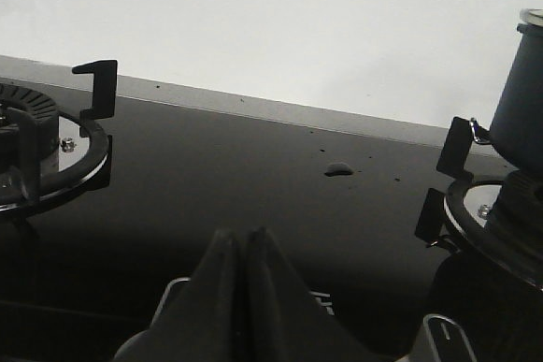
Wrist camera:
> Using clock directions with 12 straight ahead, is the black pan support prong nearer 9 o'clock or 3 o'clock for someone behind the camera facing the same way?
9 o'clock.
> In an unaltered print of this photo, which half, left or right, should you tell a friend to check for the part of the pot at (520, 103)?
Right.
